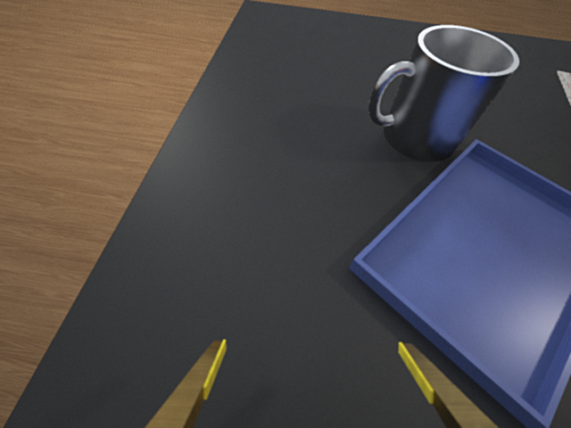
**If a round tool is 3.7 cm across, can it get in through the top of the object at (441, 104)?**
Yes.

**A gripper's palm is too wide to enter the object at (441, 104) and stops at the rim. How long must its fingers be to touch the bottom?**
9.0 cm.

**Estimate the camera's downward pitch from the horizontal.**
56°.

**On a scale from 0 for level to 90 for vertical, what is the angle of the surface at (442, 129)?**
89°.

